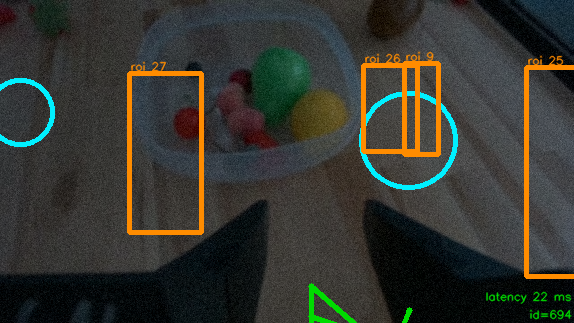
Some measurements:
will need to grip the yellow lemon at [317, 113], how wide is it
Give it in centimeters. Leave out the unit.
4.3

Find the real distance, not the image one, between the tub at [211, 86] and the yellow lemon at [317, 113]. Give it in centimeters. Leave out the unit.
11.8

